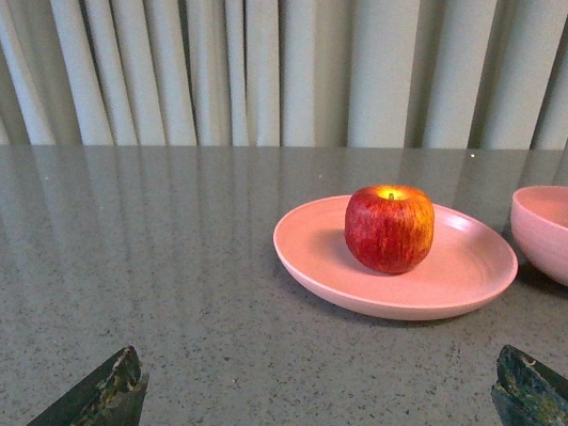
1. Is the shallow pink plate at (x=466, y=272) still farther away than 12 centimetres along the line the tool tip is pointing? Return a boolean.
True
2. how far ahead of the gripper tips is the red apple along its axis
Roughly 20.7 centimetres.
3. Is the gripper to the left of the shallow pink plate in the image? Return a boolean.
True
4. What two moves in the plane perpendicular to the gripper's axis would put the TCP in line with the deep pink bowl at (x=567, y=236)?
Right: 19.8 centimetres, down: 6.3 centimetres.
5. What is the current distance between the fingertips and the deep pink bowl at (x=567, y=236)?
Roughly 28.0 centimetres.
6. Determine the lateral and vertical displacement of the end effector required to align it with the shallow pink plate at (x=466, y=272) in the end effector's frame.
Right: 14.9 centimetres, down: 11.1 centimetres.
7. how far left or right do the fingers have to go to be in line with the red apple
Right: 7.8 centimetres.
